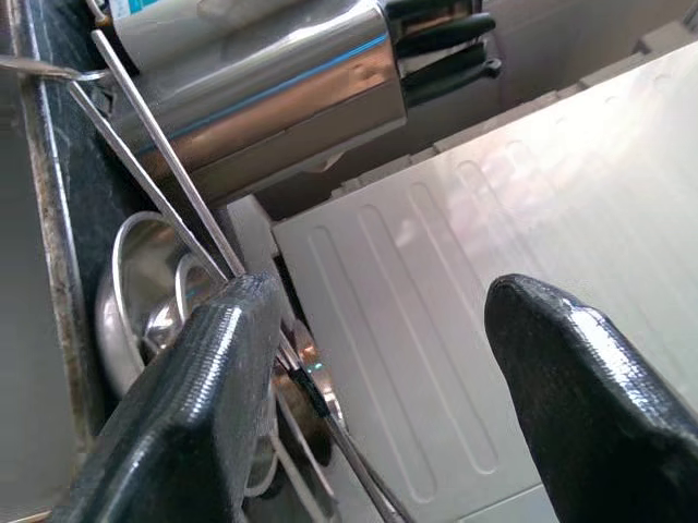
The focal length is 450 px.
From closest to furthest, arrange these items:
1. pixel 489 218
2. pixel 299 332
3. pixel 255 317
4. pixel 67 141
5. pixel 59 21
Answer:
pixel 255 317
pixel 67 141
pixel 59 21
pixel 299 332
pixel 489 218

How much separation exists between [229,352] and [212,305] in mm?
13

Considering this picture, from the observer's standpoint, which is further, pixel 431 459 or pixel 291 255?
pixel 291 255

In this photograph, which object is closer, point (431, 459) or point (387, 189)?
point (431, 459)

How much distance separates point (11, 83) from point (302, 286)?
43.0 cm

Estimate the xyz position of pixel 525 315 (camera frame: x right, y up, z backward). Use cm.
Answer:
(3.2, -1.0, -8.1)

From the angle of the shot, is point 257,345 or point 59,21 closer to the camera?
point 257,345

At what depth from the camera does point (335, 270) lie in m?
0.654

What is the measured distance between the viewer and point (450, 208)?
67.2 centimetres

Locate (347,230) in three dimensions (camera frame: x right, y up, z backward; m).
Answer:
(-0.008, 0.046, -0.673)

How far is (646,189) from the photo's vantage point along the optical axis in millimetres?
647

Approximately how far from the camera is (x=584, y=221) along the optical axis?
642mm

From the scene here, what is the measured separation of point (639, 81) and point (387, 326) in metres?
0.577

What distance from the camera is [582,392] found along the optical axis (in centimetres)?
6.3

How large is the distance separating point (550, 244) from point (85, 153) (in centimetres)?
58.3

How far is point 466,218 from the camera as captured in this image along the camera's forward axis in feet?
2.181

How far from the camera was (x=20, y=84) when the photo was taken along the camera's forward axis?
271 millimetres

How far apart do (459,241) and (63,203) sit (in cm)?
52.2

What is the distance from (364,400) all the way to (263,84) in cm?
42.2

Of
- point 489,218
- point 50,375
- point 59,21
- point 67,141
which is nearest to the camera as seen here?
point 50,375

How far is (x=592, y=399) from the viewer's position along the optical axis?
62mm

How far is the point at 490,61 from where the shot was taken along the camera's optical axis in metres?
0.415

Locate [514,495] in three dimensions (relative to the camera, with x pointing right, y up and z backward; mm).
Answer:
(202, -294, -546)
